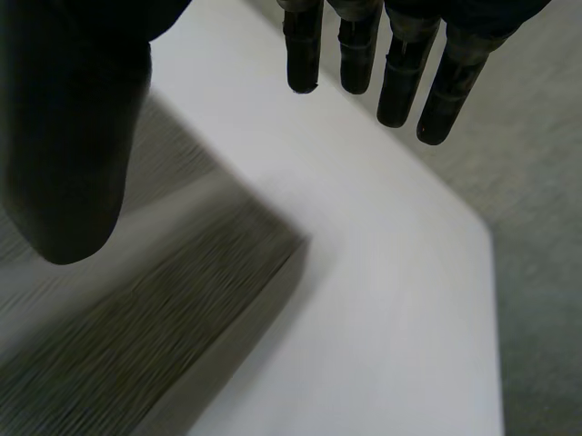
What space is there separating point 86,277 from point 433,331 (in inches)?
11.22

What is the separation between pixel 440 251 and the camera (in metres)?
0.431

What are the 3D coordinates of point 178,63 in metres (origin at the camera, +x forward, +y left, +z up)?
(0.347, 0.106, 0.148)

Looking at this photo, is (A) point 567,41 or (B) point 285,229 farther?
(A) point 567,41

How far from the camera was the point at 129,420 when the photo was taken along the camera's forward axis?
0.503ft

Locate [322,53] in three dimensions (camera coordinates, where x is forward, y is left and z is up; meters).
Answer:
(0.605, -0.059, 0.275)

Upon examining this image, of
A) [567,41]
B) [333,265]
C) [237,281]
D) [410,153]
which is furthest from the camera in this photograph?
[410,153]

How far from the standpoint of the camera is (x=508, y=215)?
57.6cm

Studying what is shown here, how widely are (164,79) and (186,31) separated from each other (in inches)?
4.85

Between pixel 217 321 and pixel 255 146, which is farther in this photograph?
pixel 255 146

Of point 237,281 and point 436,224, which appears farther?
point 436,224

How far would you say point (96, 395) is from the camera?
0.152m

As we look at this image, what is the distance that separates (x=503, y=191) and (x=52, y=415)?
2.028ft

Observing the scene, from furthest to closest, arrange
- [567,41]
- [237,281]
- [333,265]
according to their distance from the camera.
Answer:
1. [567,41]
2. [333,265]
3. [237,281]

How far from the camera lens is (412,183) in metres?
0.509

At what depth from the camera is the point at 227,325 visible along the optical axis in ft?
0.686

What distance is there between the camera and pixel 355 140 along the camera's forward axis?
488mm

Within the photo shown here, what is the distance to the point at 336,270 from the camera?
295mm

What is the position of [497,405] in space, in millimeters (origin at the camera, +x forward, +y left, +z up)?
(318, -188, -171)

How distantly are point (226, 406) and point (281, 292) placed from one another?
0.277ft

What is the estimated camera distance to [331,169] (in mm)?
395

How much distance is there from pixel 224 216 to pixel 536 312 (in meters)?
0.629

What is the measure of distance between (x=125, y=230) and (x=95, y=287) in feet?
0.130
